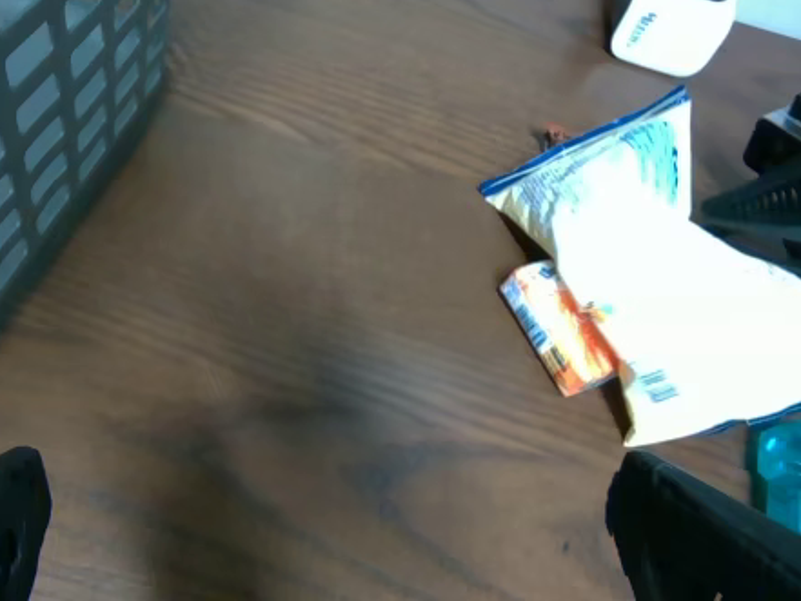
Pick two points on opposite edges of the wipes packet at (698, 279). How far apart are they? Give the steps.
True size ≈ 17.8 cm
Edge pixels: (610, 124), (775, 414)
Size in pixels = sqrt((775 - 610)^2 + (414 - 124)^2) = 334 px
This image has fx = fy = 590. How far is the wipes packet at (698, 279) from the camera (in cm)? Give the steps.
Distance from the camera = focal length * true size / size in pixels = 590 * 17.8 / 334 = 31.4 cm
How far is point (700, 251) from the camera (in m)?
0.32
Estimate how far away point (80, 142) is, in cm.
27.9
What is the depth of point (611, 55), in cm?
52.3
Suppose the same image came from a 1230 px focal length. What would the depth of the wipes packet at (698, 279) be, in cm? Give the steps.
Distance from the camera = focal length * true size / size in pixels = 1230 * 17.8 / 334 = 65.6 cm
